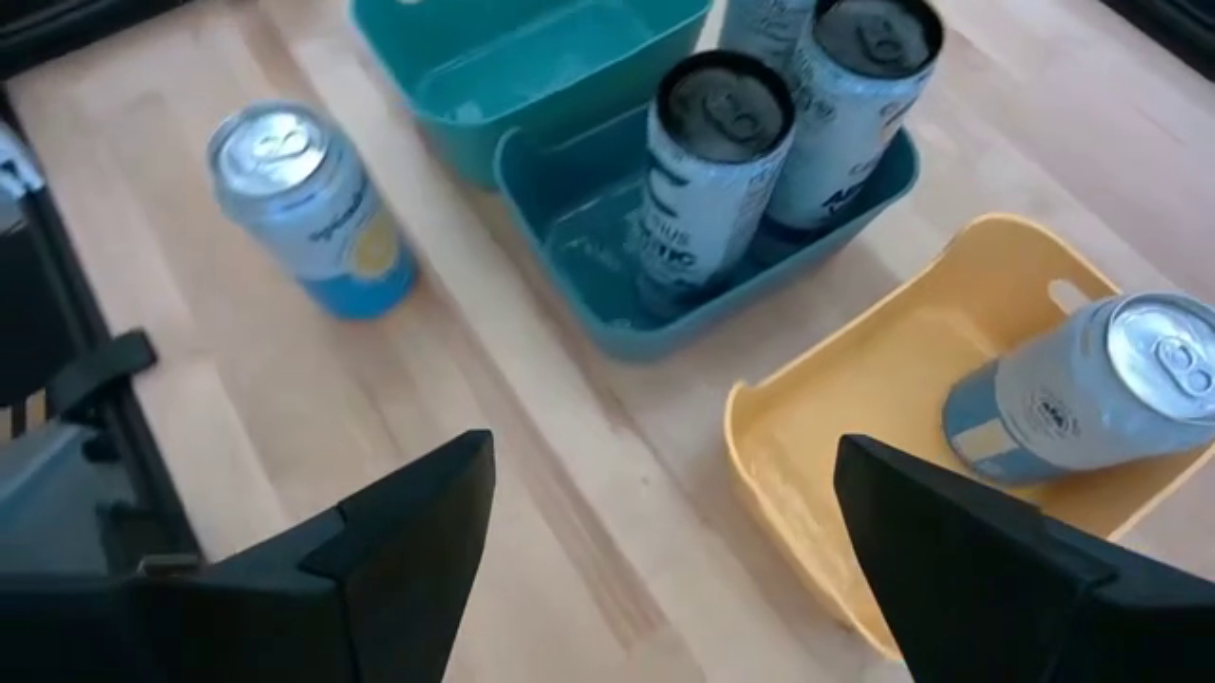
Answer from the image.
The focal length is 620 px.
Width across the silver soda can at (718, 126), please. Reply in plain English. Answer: To fit around the silver soda can at (718, 126), the fingers should spread 50 mm.
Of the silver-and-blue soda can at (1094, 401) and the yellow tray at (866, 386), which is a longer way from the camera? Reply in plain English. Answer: Depth comparison of the silver-and-blue soda can at (1094, 401) and the yellow tray at (866, 386): the farther is the yellow tray.
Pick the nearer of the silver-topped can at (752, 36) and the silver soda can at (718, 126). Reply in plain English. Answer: For the silver-topped can at (752, 36) versus the silver soda can at (718, 126), closer to the camera is the silver soda can.
